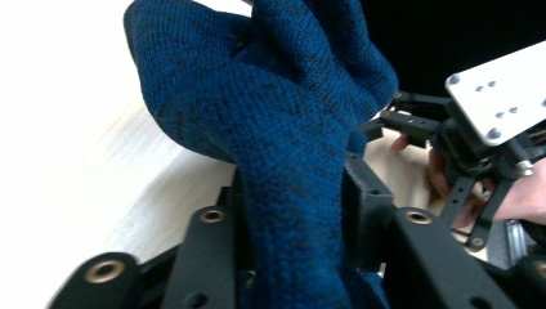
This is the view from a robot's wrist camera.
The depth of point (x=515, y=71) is 170mm.
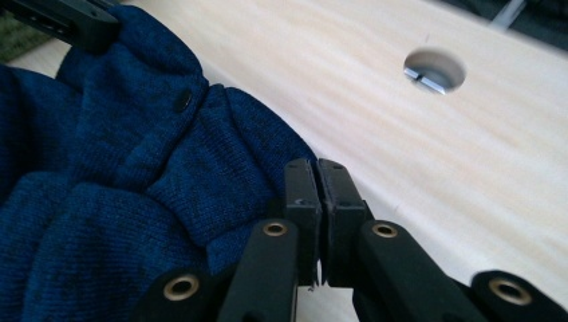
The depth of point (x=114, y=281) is 114mm.
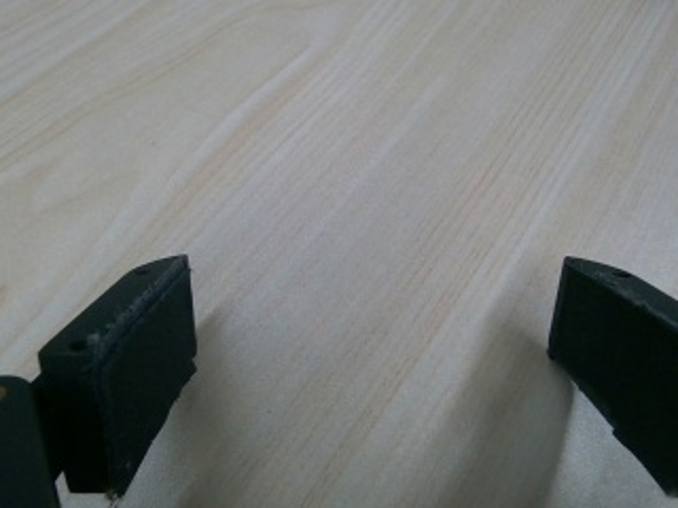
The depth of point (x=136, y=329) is 68mm.
